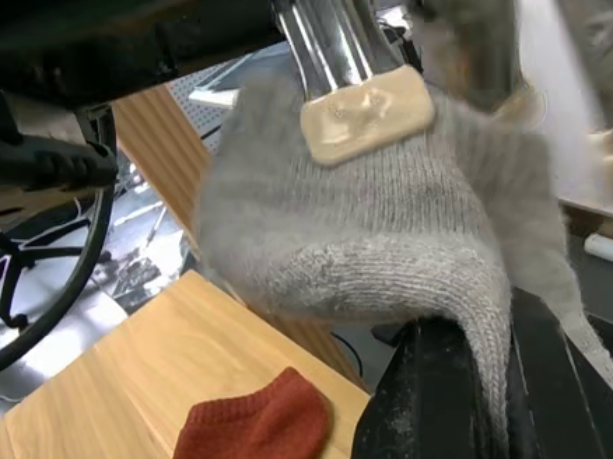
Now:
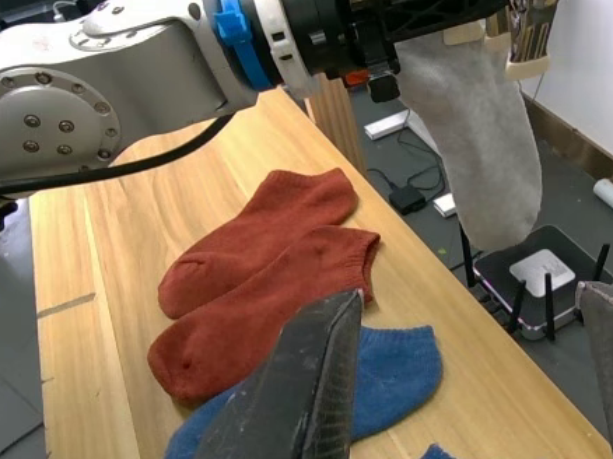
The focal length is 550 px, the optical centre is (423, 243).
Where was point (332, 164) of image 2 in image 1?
[281, 362]
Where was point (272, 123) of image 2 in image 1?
[188, 323]
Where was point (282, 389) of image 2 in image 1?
on the gripper
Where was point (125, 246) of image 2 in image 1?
out of view
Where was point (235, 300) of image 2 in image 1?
out of view
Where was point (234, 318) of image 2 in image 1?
out of view
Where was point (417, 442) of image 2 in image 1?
out of view
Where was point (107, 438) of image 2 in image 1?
out of view
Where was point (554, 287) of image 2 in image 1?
hidden
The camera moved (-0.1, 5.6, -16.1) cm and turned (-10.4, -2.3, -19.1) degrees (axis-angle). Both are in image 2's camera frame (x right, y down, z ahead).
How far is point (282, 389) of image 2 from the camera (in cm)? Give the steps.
In image 1: it moves with the camera, so can't triangulate
Depth ≈ 6.8 cm
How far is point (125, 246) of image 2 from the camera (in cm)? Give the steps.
In image 1: out of view, so can't triangulate
Depth ≈ 48.7 cm
